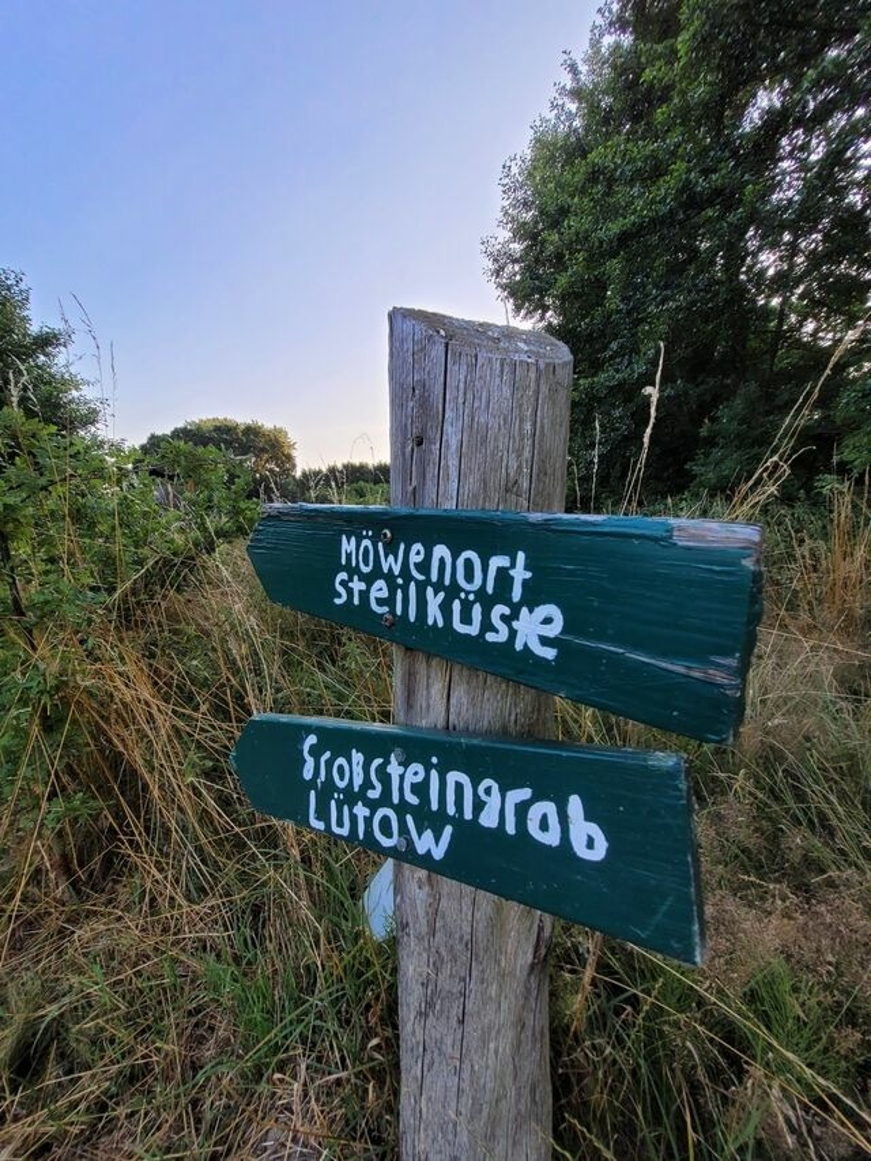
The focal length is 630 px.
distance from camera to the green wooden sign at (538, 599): 0.564 meters.
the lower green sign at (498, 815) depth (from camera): 0.593 meters.
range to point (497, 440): 0.654 meters.
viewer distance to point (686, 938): 0.508 meters.
